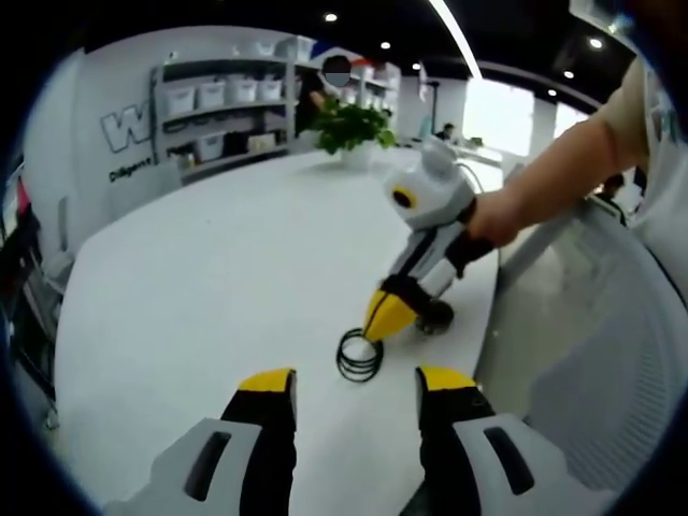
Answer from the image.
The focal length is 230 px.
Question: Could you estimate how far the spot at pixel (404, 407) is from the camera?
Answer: approximately 17.0cm

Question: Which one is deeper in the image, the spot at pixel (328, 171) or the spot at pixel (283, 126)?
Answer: the spot at pixel (283, 126)

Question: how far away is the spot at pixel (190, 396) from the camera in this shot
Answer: approximately 15.7cm

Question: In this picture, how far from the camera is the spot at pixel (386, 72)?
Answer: approximately 284.8cm

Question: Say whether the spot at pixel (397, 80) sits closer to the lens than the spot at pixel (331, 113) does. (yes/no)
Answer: no

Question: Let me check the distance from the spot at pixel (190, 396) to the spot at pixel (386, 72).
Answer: approximately 440.4cm

